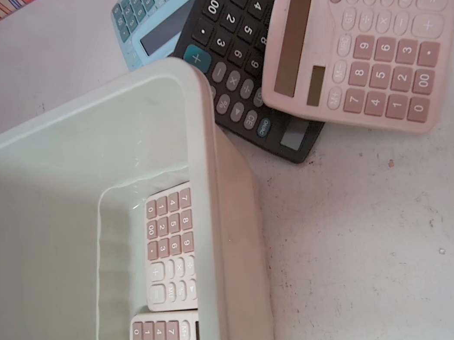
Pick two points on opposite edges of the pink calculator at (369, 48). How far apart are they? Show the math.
True span ≈ 14.9 cm
Edges: (269, 34), (448, 60)
Span in the image = √((448 - 269)² + (60 - 34)²) = 181 px
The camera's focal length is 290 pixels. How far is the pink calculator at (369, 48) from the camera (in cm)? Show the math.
Depth = focal length × true span / span in the image = 290 × 14.9 / 181 = 23.9 cm
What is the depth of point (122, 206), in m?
0.327
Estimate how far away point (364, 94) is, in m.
0.243
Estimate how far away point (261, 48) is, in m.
0.266
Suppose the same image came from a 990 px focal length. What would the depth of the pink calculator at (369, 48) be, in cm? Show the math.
Depth = focal length × true span / span in the image = 990 × 14.9 / 181 = 81.5 cm
